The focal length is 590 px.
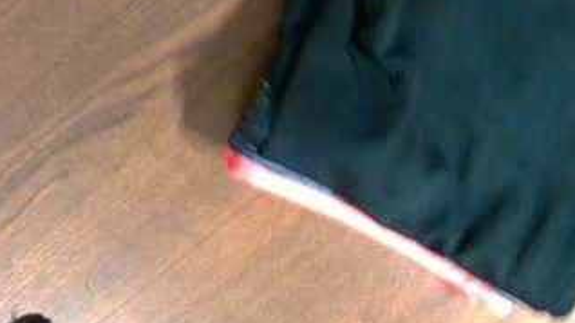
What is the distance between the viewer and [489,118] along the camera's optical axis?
0.271 metres

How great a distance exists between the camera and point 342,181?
0.846 ft

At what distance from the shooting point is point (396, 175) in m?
0.261

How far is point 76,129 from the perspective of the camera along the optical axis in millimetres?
278

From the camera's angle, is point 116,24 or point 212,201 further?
point 212,201

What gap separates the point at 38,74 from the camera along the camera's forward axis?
26.6cm

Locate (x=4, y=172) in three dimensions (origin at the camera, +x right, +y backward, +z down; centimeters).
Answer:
(-13.6, -28.4, 0.5)

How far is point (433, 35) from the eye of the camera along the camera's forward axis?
0.814 ft

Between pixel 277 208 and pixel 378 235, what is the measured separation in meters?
0.055

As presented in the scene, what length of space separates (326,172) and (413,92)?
51 millimetres

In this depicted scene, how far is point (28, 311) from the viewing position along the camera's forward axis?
317mm

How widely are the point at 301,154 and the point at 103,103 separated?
0.319 feet

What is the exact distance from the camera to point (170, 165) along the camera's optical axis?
0.291 m

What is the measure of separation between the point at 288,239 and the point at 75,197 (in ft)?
0.363

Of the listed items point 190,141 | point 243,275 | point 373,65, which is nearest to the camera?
point 373,65

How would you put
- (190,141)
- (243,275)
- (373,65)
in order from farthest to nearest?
(243,275), (190,141), (373,65)

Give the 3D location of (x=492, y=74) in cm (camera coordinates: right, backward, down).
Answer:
(9.3, -26.2, -3.9)

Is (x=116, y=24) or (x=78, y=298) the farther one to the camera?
(x=78, y=298)

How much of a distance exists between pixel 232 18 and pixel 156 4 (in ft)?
0.112

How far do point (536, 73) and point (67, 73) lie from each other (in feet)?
0.704

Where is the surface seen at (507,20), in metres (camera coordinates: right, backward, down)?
(0.097, -0.253, -0.062)

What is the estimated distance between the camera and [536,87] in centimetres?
26.9

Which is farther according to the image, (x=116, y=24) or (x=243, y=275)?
(x=243, y=275)
